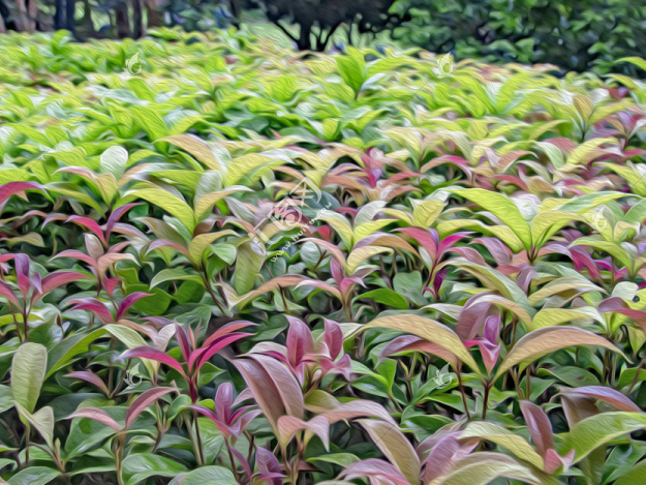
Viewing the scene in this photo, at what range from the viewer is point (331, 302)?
51.9 inches

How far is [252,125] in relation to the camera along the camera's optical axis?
208 centimetres

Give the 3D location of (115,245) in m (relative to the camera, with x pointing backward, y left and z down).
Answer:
(-1.31, 0.42, 0.01)

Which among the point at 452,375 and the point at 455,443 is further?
the point at 452,375

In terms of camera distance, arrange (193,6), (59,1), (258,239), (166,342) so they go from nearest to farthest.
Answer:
(166,342), (258,239), (59,1), (193,6)

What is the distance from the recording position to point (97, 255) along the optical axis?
131 cm

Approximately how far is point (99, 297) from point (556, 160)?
4.19 feet

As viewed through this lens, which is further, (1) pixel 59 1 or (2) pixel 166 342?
(1) pixel 59 1

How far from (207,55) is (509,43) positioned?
3777mm

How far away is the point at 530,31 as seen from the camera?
22.4ft

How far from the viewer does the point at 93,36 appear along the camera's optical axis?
929 cm

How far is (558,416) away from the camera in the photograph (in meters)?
1.09

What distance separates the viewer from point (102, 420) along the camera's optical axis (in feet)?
3.17

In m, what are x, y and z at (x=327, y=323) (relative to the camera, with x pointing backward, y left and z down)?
(-1.06, -0.01, 0.13)

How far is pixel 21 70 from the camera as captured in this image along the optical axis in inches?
135

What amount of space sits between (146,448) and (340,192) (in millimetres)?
852

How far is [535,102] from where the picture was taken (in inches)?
96.3

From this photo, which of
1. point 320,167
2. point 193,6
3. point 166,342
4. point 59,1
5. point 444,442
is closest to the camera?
point 444,442

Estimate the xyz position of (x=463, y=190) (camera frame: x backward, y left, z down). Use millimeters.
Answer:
(-1292, -273, -101)

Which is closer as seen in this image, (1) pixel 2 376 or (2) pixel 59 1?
(1) pixel 2 376

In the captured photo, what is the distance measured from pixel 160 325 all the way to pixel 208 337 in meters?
0.10

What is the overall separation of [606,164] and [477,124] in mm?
397

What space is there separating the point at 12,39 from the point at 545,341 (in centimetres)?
508
